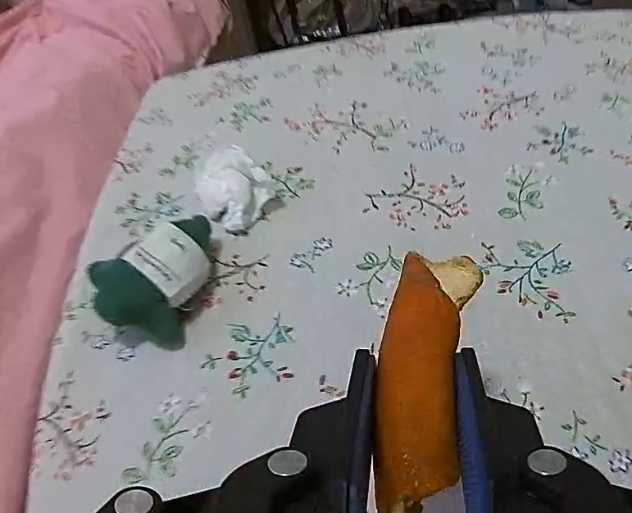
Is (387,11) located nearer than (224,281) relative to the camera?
No

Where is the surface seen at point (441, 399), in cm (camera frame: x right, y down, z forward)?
(2.6, 3.0, 10.1)

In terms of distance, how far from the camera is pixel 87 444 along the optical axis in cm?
19.0

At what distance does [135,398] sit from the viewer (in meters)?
0.20

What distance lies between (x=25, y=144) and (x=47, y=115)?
3.8cm

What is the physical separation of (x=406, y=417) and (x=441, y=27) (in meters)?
0.38

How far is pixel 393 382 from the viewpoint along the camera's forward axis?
0.347 feet

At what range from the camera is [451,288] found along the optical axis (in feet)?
0.42

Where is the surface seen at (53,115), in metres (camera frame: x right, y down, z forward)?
(-0.208, -0.104, 0.343)

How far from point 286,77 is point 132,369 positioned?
25.0cm

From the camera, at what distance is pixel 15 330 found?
23.1 centimetres

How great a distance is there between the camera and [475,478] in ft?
0.24

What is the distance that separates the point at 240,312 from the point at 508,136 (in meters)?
0.18

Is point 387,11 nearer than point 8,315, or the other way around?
point 8,315

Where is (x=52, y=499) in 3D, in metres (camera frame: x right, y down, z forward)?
(-0.115, 0.100, 0.173)

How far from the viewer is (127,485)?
17.6 cm

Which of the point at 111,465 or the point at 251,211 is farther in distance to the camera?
the point at 251,211

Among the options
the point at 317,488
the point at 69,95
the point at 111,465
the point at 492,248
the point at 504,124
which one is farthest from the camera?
the point at 69,95

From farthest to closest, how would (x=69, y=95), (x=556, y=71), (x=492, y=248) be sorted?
(x=69, y=95)
(x=556, y=71)
(x=492, y=248)

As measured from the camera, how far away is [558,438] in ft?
0.51

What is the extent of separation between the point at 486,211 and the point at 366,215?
0.197 ft

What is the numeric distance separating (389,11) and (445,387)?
1.42 meters

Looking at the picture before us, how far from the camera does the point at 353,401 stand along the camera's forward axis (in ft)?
0.33
